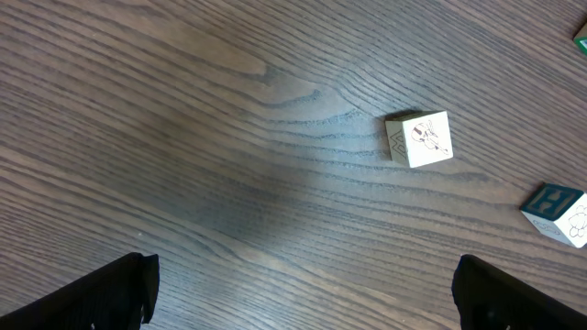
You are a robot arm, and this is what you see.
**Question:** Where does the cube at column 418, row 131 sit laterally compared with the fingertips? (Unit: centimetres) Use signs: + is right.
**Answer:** +7.9

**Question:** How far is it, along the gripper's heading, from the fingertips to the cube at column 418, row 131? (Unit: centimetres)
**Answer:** 10.7

